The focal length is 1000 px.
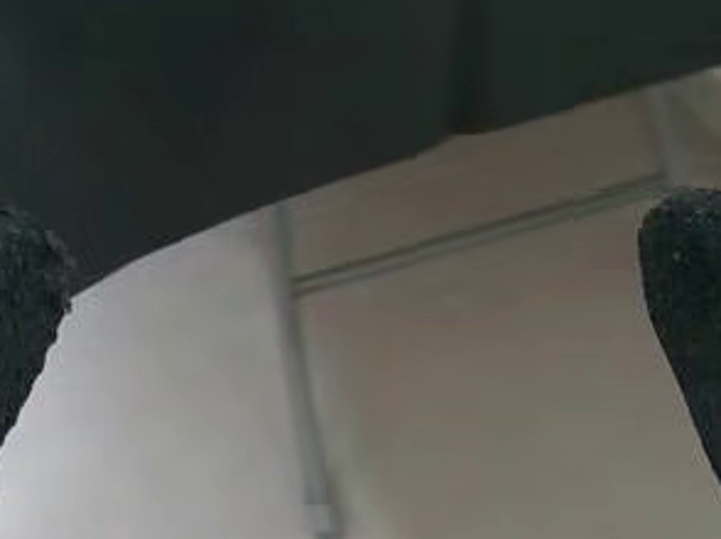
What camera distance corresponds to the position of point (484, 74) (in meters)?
0.310

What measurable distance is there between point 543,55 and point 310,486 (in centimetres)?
65.6

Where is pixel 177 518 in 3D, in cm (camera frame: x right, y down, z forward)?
(-16.5, 22.3, 92.1)

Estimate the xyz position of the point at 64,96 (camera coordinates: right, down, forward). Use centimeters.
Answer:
(-7.9, -4.6, 26.0)

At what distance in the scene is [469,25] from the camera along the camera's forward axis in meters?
0.296

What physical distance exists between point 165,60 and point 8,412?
0.190m

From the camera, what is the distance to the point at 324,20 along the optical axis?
0.908 feet

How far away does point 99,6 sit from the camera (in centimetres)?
24.8

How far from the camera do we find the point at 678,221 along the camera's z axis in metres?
0.098

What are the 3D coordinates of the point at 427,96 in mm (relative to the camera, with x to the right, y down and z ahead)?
(21, -54, 308)

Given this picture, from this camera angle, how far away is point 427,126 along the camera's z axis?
0.316 meters

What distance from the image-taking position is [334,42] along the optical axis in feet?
0.926

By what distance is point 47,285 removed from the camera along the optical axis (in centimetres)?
9.8

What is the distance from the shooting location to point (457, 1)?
289 mm
